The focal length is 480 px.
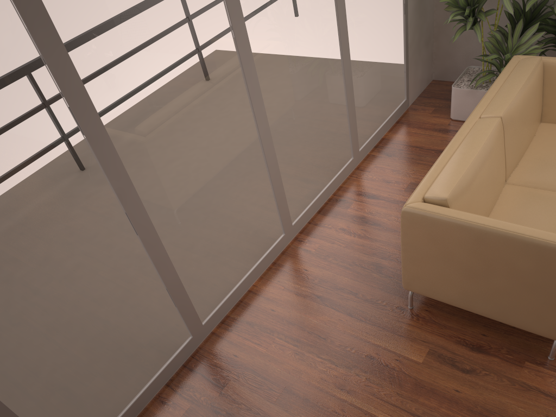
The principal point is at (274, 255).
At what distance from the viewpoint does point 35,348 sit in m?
2.11

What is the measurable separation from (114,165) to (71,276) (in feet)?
1.75

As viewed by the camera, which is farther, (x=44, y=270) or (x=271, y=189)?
(x=271, y=189)

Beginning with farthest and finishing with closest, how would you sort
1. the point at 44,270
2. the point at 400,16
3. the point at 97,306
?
the point at 400,16 > the point at 97,306 > the point at 44,270

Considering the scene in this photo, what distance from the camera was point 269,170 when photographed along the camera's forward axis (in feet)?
10.2

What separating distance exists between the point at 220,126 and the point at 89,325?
125cm

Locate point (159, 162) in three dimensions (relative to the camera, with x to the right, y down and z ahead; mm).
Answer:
(-567, -460, 2372)

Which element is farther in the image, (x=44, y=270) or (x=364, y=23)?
(x=364, y=23)

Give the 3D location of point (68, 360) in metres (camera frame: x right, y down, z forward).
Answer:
(-0.98, 0.50, 2.27)

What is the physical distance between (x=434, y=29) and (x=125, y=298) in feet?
12.9

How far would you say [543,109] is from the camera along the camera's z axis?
3.33 metres

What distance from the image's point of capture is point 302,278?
3305 mm

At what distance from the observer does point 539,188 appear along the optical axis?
290 cm

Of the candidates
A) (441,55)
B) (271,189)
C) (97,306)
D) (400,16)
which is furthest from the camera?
(441,55)

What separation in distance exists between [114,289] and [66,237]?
40 centimetres

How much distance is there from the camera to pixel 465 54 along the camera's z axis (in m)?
4.58

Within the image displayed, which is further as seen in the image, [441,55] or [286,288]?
[441,55]

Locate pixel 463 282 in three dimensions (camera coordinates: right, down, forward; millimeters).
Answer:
(990, 141, 2505)

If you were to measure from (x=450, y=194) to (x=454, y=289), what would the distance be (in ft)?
1.77

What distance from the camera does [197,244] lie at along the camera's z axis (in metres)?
2.77

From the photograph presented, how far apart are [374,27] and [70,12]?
8.34 ft

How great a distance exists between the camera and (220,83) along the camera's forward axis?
255 centimetres

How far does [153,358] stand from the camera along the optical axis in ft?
9.01
